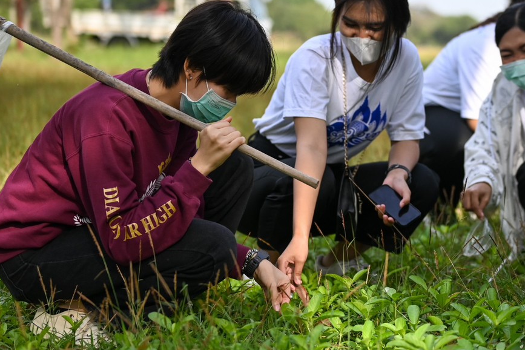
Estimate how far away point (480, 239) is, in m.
3.883
